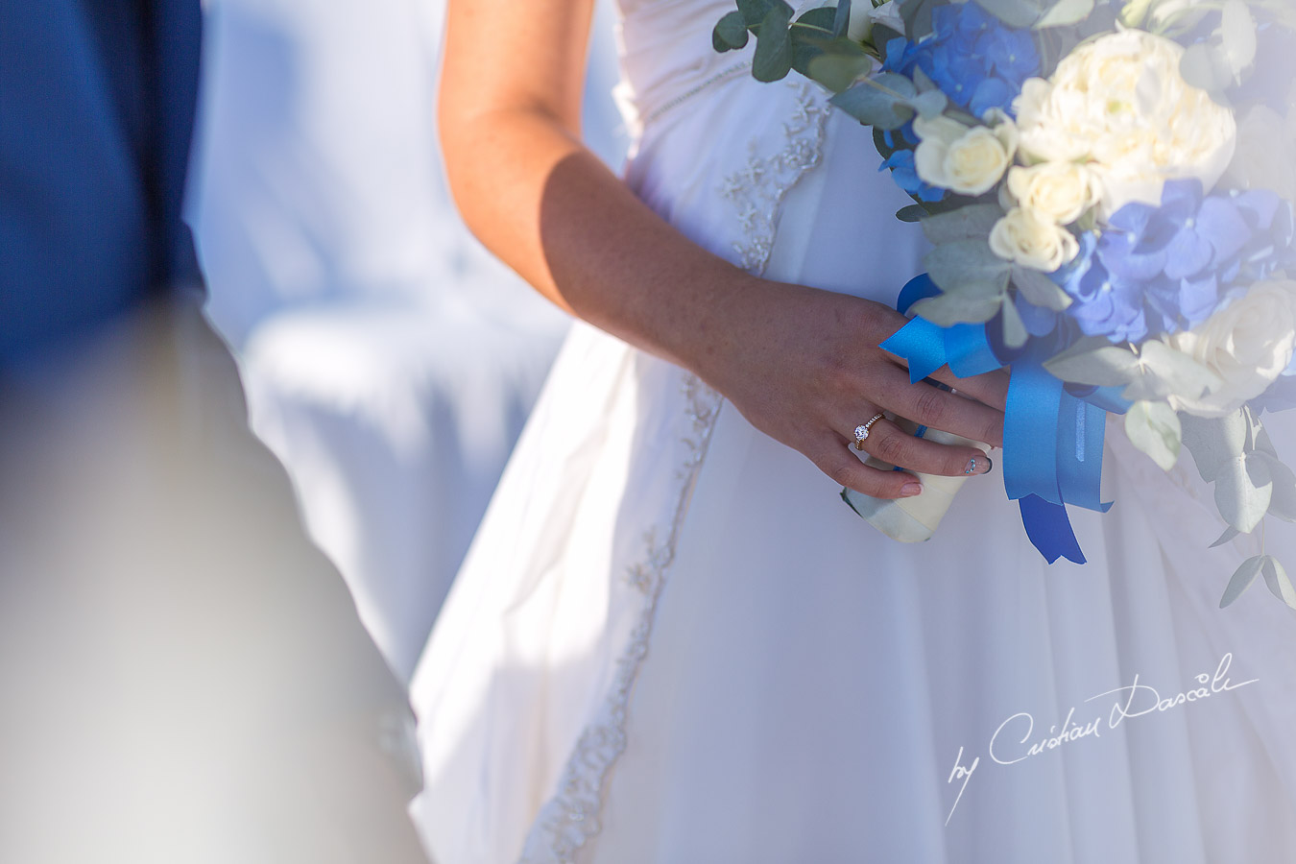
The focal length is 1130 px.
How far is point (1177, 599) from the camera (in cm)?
82.5
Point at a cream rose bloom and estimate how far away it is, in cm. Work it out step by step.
Position in the image: (1125, 118)
Opposite edges: (1021, 92), (1234, 144)
Size in pixels = sqrt((1234 - 1021)^2 + (144 - 92)^2) = 219 px
True size: about 11.0 cm
Depth = focal length * true size / size in pixels = 1130 * 11.0 / 219 = 56.8 cm
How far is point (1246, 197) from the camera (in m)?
0.58
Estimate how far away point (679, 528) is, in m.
0.83
